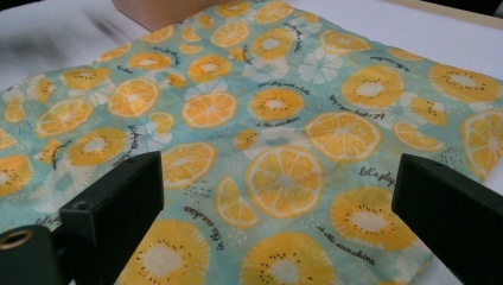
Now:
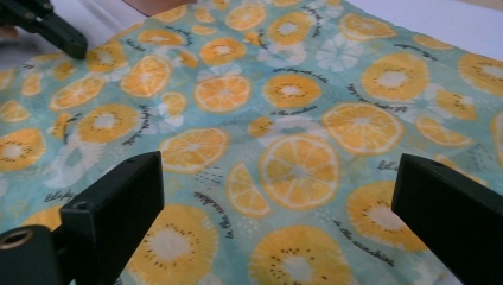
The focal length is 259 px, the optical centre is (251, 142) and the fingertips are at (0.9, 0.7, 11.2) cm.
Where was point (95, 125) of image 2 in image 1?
[85, 150]
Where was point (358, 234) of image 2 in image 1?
[341, 237]
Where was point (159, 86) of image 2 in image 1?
[147, 106]
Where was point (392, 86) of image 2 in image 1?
[370, 95]
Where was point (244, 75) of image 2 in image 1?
[230, 91]
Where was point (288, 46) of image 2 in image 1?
[272, 61]
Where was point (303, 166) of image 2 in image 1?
[288, 176]
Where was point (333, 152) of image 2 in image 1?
[316, 161]
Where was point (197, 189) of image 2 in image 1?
[187, 204]
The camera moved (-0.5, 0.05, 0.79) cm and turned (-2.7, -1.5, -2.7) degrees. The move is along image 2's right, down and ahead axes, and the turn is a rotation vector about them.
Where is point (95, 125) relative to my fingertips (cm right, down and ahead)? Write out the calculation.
Same point in image 1: (85, 150)
Lens distortion: small
Without the rotation = (85, 150) rotated by (2.7, 1.5, 2.7) degrees = (94, 130)
Disparity in y = 130 - 125 = 5 px, too small to triangulate
Estimated depth ≈ 20.9 cm
Right of the camera = (x - centre x) × depth / focal length = (95 - 251) × 20.9 / 259 = -12.6 cm
Down from the camera = (y - centre y) × depth / focal length = (125 - 142) × 20.9 / 259 = -1.4 cm
Offset = (right, down, depth) - fingertips = (-12.6, -1.4, 20.9) - (0.9, 0.7, 11.2) = (-13.5, -2.1, 9.7) cm
Between the fingers? no
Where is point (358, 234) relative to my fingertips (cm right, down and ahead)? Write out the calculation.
Same point in image 1: (341, 237)
Lens distortion: small
Without the rotation = (341, 237) rotated by (2.7, 1.5, 2.7) degrees = (343, 228)
Disparity in x = 343 - 358 = -15 px
Pixels from centre = 343 - 251 = 92 px
Depth = (focal length × move right - pixels from centre × move ahead) / disparity = (259 × (-0.5) - 92 × 0.79) / (-15) = (-129.5 - 72.68) / (-15) = -202.18 / (-15) = 13.5 cm
Right of the camera ≈ 5.7 cm
Down from the camera ≈ 4.9 cm
Offset = (right, down, depth) - fingertips = (5.7, 4.9, 13.5) - (0.9, 0.7, 11.2) = (4.8, 4.2, 2.3) cm
Between the fingers? no
